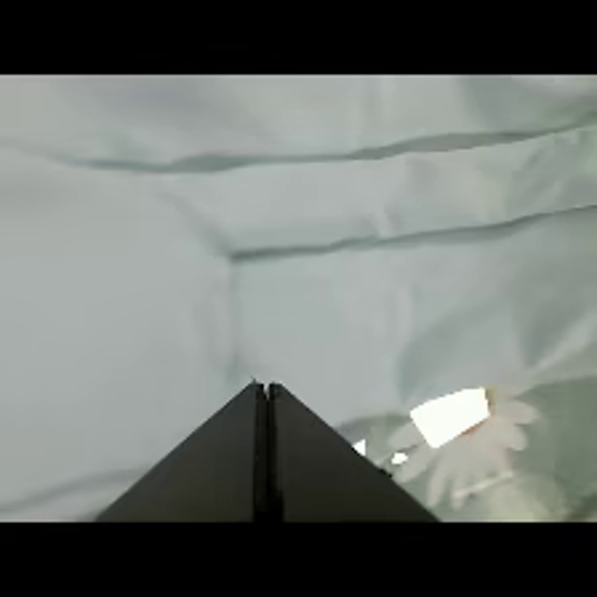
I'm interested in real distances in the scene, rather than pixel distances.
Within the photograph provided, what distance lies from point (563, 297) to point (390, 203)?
0.146 meters

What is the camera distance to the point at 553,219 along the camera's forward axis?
1.278 ft

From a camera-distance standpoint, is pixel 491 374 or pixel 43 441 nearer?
pixel 43 441

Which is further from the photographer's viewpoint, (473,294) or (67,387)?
(473,294)

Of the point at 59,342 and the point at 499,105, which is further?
the point at 499,105

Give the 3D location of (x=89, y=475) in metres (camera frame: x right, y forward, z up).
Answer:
(-0.076, 0.258, -0.067)

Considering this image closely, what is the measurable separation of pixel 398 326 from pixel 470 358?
5.7cm

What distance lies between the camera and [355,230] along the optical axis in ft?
1.047

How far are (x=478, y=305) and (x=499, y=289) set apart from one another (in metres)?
0.019

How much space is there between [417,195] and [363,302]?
2.56 inches

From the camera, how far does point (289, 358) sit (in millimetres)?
303

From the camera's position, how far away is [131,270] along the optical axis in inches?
10.34

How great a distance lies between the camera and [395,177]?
0.329 m

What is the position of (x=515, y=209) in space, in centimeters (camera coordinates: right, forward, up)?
(13.9, 37.4, 5.8)

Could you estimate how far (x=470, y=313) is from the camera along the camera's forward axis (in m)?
0.360

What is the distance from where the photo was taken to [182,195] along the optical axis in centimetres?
27.2

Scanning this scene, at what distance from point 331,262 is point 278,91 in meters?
0.083

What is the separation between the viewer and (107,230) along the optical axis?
25.7 centimetres

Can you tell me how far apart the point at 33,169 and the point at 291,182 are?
114 mm

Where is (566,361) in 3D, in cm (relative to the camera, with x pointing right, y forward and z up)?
(18.2, 40.4, -3.3)

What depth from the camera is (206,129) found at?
0.276m
